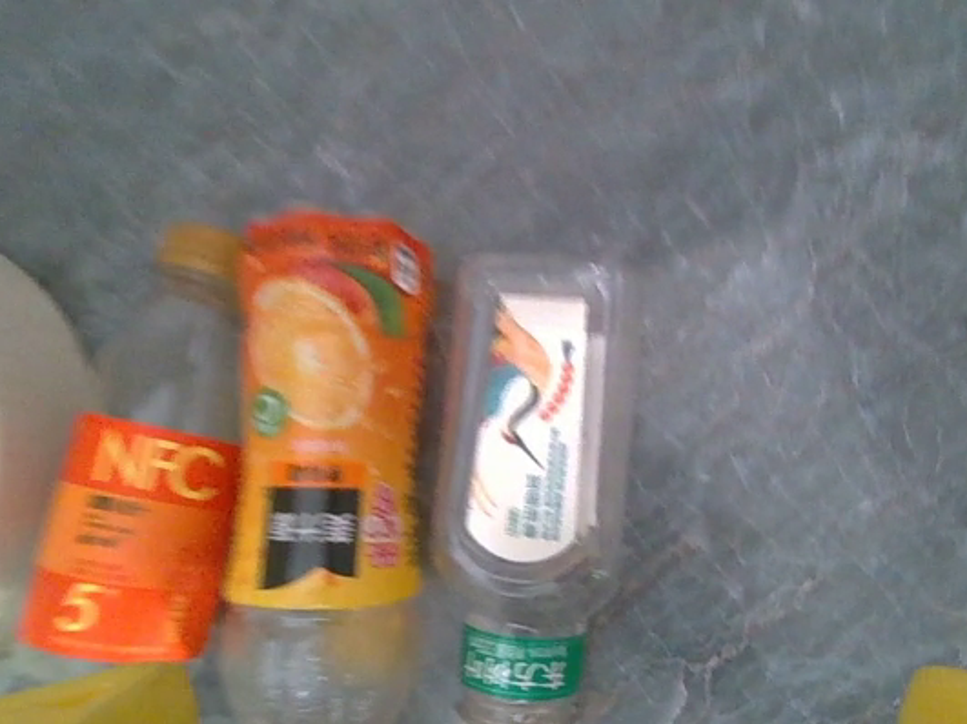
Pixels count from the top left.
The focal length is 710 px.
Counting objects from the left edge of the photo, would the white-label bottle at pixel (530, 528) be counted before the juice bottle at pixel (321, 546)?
no
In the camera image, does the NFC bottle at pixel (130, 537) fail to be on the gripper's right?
yes
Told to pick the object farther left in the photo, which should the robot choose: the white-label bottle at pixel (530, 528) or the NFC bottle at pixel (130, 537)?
the NFC bottle
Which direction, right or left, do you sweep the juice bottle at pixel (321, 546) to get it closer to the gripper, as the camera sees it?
right
